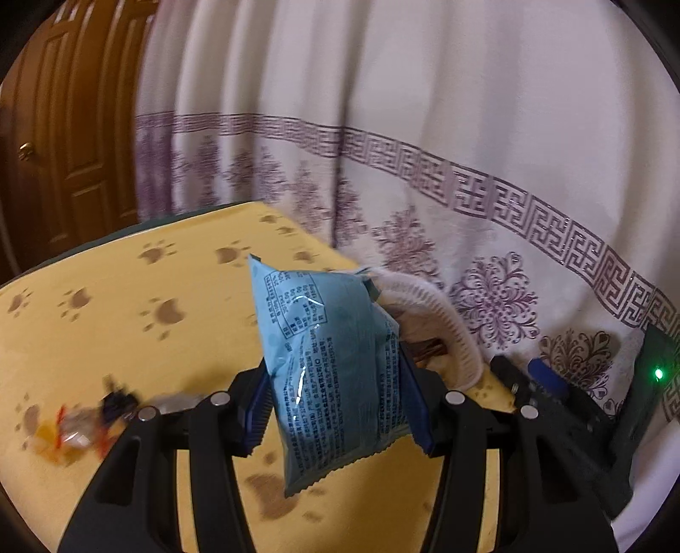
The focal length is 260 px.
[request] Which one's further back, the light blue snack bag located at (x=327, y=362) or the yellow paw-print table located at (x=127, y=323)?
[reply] the yellow paw-print table
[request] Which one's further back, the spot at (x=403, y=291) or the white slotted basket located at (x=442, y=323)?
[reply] the spot at (x=403, y=291)
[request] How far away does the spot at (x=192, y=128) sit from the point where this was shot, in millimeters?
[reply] 522 mm
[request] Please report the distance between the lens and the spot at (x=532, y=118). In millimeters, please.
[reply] 172 mm
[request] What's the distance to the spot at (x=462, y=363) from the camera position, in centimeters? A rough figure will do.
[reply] 25 cm
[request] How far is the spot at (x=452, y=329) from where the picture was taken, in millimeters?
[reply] 274 mm
